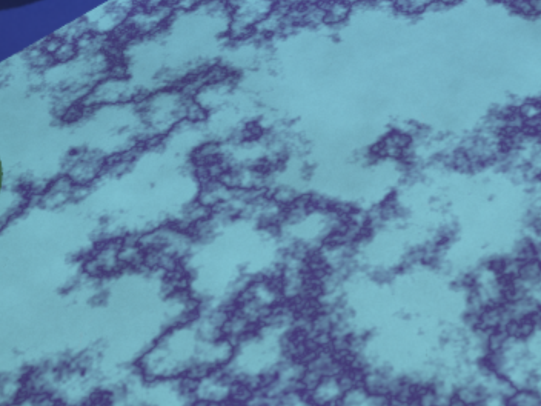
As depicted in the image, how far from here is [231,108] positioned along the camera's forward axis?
565mm

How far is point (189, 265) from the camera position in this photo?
0.510m

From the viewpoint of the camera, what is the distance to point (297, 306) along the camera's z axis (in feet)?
1.585

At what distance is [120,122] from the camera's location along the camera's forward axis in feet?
1.894

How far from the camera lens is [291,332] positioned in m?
0.476

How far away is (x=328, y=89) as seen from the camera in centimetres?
55.8

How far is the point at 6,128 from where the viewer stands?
594 millimetres

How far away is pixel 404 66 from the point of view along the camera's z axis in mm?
555
